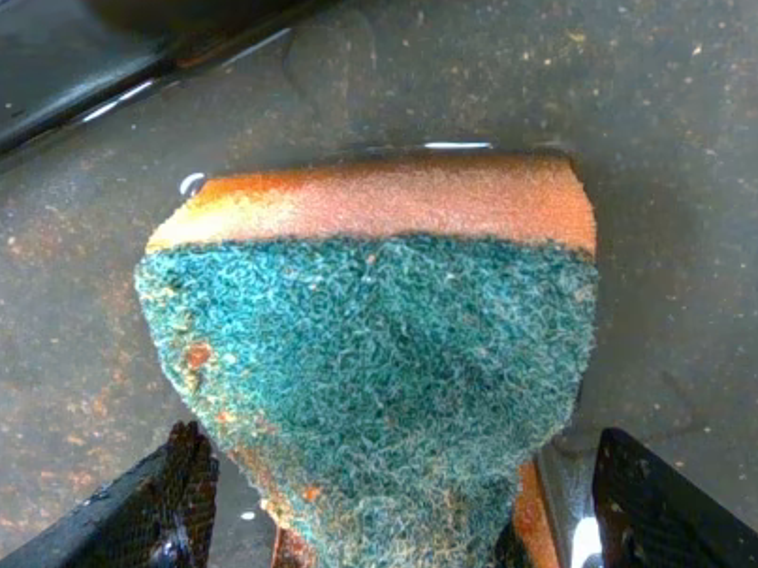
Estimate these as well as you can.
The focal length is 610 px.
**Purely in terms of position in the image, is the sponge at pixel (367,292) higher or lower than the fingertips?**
higher

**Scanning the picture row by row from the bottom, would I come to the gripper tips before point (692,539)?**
no

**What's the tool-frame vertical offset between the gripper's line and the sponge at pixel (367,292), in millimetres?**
37mm up

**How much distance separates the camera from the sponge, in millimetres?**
69mm

